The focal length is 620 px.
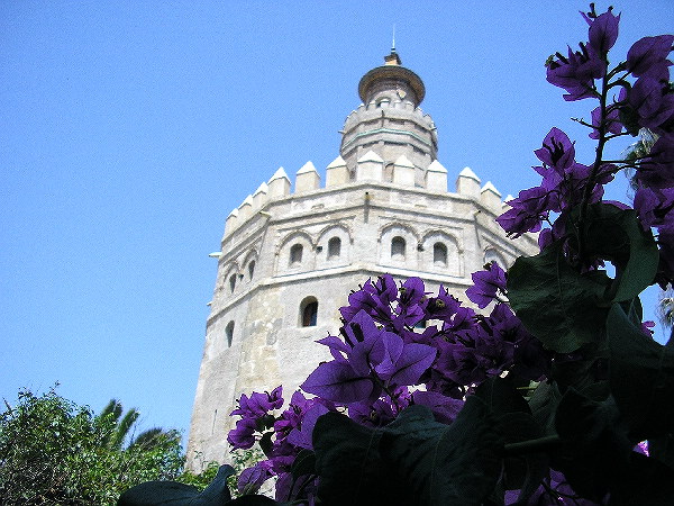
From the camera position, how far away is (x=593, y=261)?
3.08ft

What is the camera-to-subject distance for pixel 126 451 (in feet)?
38.1

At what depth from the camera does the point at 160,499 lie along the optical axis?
753 mm

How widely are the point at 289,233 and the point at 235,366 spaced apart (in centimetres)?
352

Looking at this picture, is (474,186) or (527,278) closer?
(527,278)

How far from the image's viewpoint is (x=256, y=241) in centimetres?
1603

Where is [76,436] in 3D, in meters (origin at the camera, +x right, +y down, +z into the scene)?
(-4.59, 3.24, 10.91)

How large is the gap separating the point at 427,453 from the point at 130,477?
1125 centimetres

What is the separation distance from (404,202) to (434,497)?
14773 mm

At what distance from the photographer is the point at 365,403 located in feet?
3.09

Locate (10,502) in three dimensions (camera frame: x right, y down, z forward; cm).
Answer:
(-480, 366, 909)

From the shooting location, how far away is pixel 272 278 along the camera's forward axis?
14891mm

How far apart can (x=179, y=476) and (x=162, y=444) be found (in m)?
2.62

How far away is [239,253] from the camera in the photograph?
16625 millimetres

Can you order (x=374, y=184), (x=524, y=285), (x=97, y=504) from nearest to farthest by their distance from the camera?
(x=524, y=285), (x=97, y=504), (x=374, y=184)

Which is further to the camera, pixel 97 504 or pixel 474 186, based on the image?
pixel 474 186

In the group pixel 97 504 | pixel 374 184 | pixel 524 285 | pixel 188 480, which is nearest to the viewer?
pixel 524 285

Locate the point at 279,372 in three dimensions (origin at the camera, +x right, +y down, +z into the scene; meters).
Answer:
(-1.24, 2.57, 13.26)

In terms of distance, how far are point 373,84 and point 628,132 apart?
21193mm

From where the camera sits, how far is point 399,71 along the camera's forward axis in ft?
69.0

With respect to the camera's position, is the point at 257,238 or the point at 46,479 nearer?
the point at 46,479

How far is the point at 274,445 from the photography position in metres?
1.19

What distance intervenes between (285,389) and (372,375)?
480 inches
